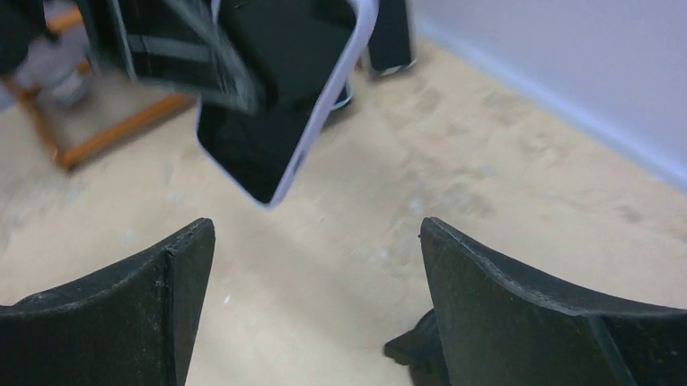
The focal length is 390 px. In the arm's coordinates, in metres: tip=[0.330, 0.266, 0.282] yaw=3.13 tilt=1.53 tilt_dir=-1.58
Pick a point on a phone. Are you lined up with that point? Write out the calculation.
Phone: pixel (296, 7)
Going straight down, the gripper lands at: (341, 368)
Gap right in the picture: about -0.006 m
Gap up in the picture: about 0.085 m
Picture right, in the arm's axes = (cos(yaw), sin(yaw)) = (cos(3.13), sin(3.13)) = (-1.000, 0.012)
Picture up, in the arm's axes = (-sin(yaw), cos(yaw)) = (-0.012, -1.000)
Move = gap right * picture right + gap up * picture up = -0.006 * (-1.000, 0.012) + 0.085 * (-0.012, -1.000) = (0.005, -0.085) m
New position = tip + move = (0.330, 0.266) + (0.005, -0.085) = (0.335, 0.181) m
Distance to move = sqrt(0.005^2 + (-0.085)^2) = 0.085 m
Lined up (within 0.02 m)? 0.085 >= 0.02, so no
